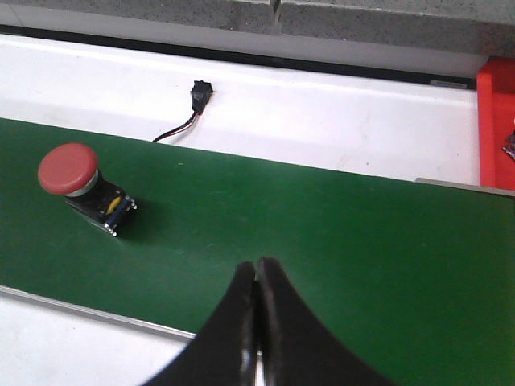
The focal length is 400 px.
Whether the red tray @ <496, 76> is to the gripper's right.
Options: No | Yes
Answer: Yes
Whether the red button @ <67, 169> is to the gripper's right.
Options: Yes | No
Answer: No
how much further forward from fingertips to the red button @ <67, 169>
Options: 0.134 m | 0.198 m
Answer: 0.134 m
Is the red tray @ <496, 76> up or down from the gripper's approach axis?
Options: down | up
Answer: up
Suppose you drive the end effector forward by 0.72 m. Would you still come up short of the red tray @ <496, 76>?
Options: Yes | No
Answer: No
